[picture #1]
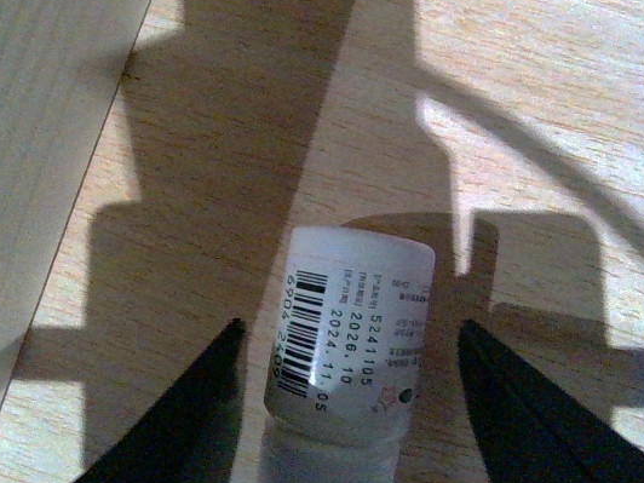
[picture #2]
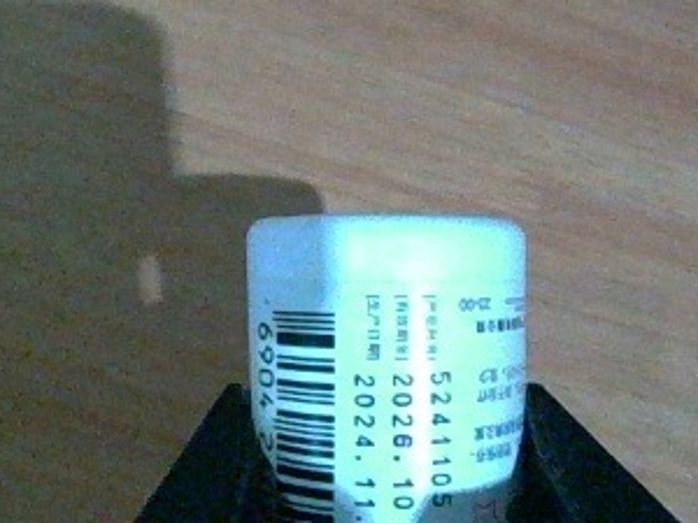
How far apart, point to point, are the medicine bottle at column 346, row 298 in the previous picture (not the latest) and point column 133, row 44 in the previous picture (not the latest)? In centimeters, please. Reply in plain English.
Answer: The distance is about 8.6 cm.
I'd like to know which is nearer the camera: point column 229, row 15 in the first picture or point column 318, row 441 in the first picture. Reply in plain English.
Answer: Looks like point column 318, row 441 in the first picture.
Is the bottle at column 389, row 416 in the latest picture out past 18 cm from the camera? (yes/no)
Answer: no
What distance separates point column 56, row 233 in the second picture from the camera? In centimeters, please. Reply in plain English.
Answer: Depth: 14.4 cm.
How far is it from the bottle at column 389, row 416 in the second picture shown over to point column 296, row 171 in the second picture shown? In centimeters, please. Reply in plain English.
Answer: Looks like 8.5 cm.
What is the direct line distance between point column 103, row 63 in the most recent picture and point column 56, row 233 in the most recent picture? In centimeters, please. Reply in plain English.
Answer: My estimate is 3.5 cm.
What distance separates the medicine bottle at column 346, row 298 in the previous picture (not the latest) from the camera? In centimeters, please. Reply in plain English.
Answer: That's 8.4 cm.
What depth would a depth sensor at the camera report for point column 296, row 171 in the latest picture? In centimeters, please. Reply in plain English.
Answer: Somewhere near 16.3 cm.
